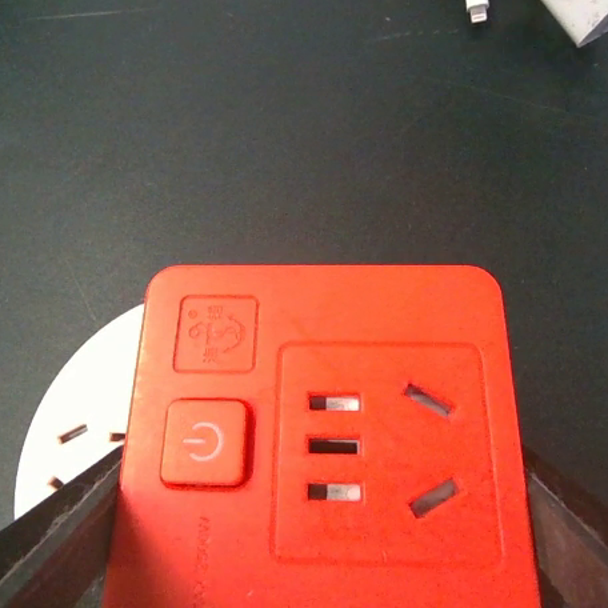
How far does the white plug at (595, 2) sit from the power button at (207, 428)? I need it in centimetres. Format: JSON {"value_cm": 20.4}
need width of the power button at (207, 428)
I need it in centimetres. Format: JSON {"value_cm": 1.2}
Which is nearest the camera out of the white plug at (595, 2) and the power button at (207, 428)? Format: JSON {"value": "power button"}
